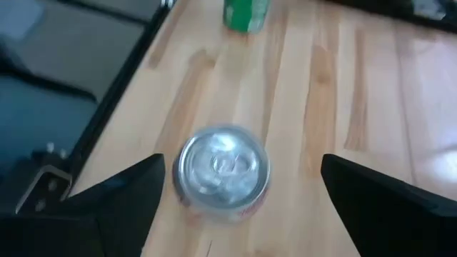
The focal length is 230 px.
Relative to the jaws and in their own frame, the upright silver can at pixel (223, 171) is 1in left, 1in down and 1in forward.
